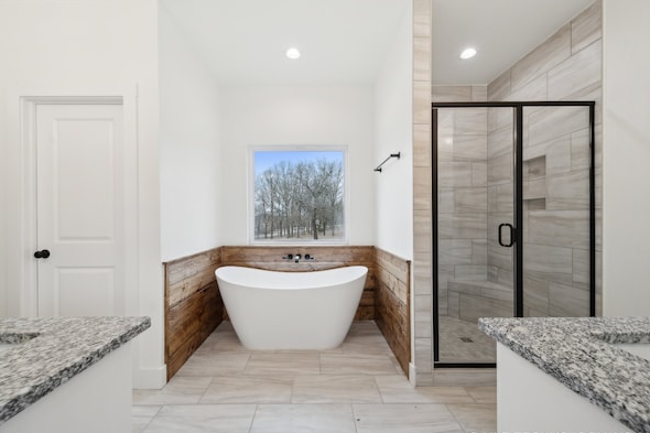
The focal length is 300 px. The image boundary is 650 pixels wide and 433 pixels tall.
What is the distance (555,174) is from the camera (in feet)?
7.65

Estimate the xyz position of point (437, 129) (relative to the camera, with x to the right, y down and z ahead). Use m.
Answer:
(0.80, -0.62, 2.17)

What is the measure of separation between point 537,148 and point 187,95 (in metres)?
2.77

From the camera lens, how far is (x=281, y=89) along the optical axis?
3.33 meters

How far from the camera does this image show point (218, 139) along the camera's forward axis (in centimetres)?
325

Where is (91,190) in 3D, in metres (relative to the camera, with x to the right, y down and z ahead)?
(-1.62, -0.18, 2.06)

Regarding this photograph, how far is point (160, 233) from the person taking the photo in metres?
2.01

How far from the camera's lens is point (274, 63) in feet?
9.42

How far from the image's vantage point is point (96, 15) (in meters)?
1.99

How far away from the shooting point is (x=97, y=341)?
743 millimetres

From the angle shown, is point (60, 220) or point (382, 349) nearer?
point (60, 220)

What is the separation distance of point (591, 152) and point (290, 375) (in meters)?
2.65

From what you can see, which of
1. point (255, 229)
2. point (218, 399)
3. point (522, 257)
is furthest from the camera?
point (255, 229)

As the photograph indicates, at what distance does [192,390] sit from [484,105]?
2.81 m

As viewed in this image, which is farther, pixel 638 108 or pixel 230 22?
pixel 230 22

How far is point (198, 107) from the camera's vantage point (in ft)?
8.84

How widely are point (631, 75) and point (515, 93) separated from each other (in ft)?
3.58

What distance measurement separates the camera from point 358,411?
180 cm

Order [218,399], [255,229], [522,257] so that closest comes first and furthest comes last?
1. [218,399]
2. [522,257]
3. [255,229]

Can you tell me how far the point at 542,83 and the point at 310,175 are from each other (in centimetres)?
231

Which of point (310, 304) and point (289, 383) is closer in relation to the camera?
point (289, 383)

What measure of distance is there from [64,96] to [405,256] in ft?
8.56

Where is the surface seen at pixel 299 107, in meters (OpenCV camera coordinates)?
(-0.29, -1.21, 3.34)
